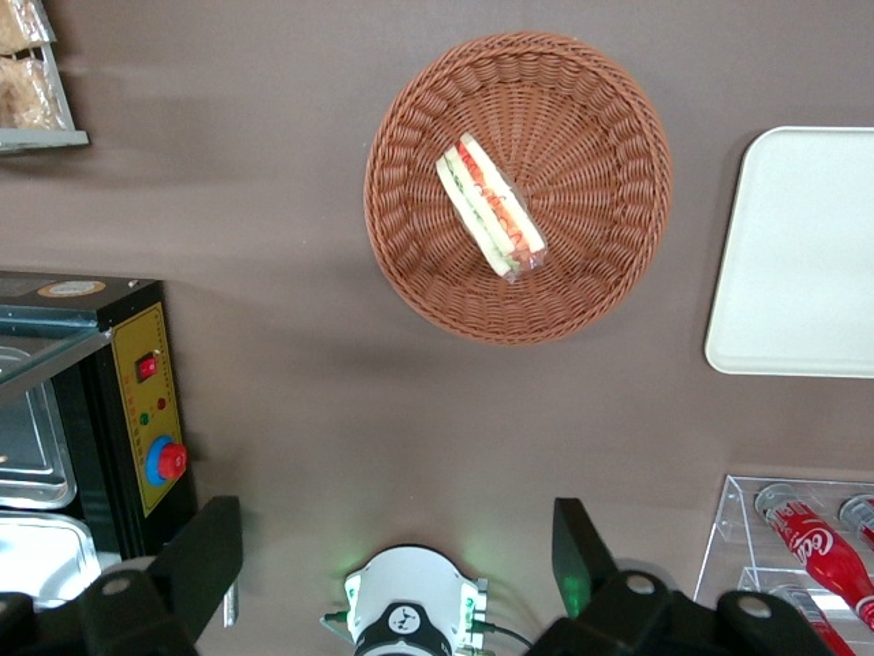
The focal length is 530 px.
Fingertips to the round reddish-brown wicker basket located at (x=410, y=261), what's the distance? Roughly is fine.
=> about 42 cm
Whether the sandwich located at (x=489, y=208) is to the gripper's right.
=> yes
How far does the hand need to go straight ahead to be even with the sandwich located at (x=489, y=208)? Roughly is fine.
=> about 33 cm
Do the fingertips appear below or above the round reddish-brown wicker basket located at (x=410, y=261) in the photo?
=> below
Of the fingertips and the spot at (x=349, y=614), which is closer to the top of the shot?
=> the fingertips
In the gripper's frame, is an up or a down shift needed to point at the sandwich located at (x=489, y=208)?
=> up
